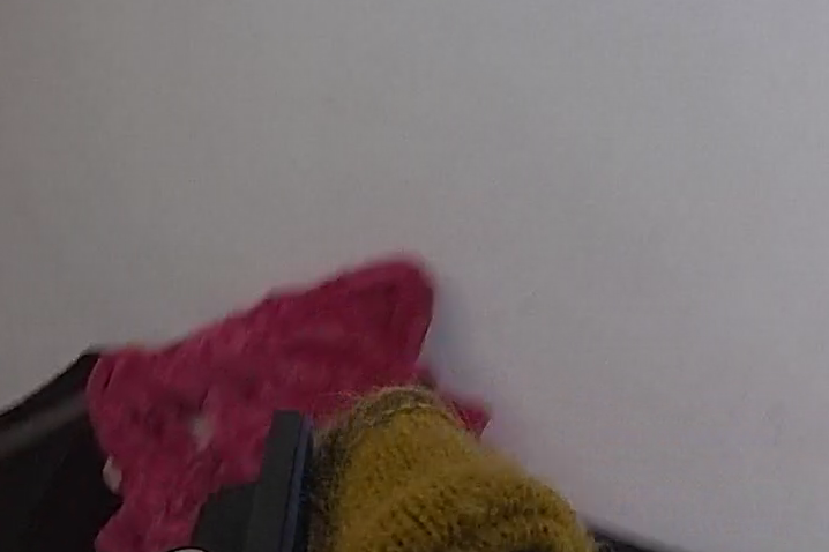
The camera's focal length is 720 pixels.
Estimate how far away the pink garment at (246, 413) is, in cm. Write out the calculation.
Physical span: about 33.2 cm
Edge pixels: (113, 461), (419, 352)
Apparent span = sqrt((419 - 113)^2 + (461 - 352)^2) = 325 px
Depth = focal length * physical span / apparent span = 720 * 33.2 / 325 = 73.6 cm
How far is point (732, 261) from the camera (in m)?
0.548
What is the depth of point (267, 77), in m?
0.765
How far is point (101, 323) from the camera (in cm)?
105.0
